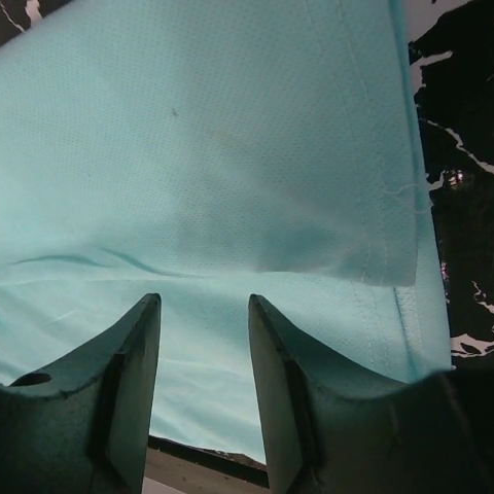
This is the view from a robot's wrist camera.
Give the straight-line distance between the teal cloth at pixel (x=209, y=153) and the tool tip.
About 54 mm
